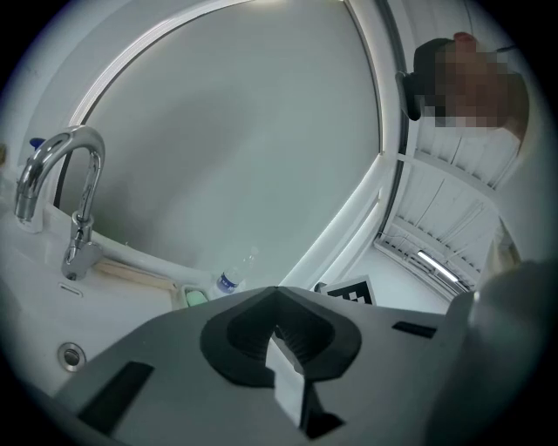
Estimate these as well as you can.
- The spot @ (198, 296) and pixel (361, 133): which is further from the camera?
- I think pixel (361, 133).
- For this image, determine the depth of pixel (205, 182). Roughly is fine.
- Somewhere near 421 mm.
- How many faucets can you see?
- You can see one faucet.
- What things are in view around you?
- In view are a sink with a chrome faucet, a clear plastic bottle, a frosted window, a black-and-white patterned marker, a ceiling light and a person in a dark cap.
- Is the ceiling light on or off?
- The ceiling light is on.
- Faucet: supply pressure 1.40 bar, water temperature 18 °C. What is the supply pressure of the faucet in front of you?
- The faucet's supply pressure is 1.40 bar.
